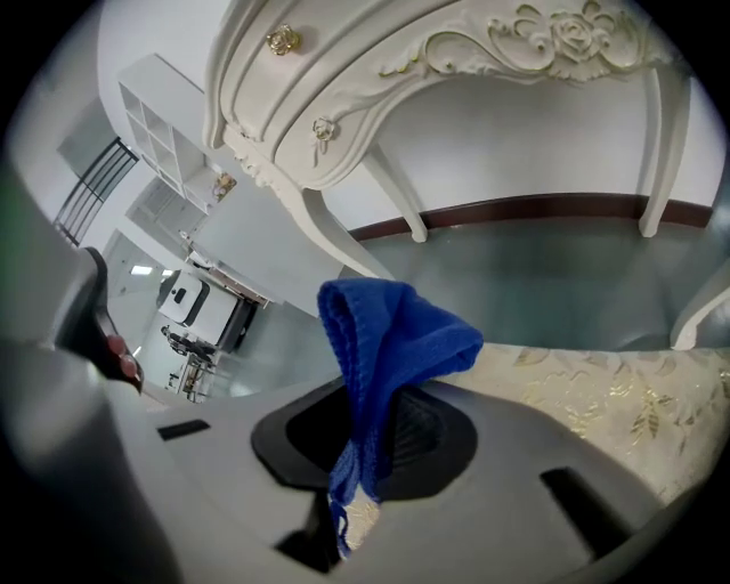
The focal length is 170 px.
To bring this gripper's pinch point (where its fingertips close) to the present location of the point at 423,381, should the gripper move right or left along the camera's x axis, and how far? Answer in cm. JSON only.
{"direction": "right", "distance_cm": 3.8}

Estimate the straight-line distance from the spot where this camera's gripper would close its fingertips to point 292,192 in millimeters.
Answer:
344

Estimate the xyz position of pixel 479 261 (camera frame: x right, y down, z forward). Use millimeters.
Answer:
(430, -98, 582)

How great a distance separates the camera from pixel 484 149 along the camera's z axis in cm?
39.7

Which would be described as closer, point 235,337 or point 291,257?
point 291,257

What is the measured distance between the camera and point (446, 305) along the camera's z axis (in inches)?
23.62

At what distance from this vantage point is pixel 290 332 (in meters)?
1.125

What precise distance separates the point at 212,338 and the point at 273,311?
117.5 centimetres

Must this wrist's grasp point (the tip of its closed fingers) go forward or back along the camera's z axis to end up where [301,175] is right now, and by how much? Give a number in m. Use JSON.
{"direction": "forward", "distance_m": 0.132}

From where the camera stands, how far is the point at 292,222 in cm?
85.2

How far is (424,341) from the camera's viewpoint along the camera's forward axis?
87 millimetres

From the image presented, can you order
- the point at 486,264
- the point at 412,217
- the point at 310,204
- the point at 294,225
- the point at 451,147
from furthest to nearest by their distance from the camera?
the point at 294,225
the point at 412,217
the point at 486,264
the point at 451,147
the point at 310,204

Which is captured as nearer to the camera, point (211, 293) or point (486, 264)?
point (486, 264)

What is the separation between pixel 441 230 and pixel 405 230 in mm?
201

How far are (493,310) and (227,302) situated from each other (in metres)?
2.560

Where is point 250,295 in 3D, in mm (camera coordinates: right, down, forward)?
(-1291, 95, 1690)

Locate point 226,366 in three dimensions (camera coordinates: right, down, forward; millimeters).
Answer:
(-1855, 1049, 1774)

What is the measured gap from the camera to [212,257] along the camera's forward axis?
60.6 centimetres

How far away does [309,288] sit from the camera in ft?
3.116

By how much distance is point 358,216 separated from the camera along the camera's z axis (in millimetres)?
949

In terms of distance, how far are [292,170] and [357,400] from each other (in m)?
0.323

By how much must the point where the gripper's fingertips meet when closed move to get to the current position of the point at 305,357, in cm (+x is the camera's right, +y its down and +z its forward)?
(-34.3, 34.6, 79.7)

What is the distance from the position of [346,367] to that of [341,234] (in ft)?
1.236

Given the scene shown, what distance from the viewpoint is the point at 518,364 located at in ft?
0.250

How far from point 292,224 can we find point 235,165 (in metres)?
0.420

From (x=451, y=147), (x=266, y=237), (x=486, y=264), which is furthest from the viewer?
(x=266, y=237)

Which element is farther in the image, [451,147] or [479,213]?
[479,213]
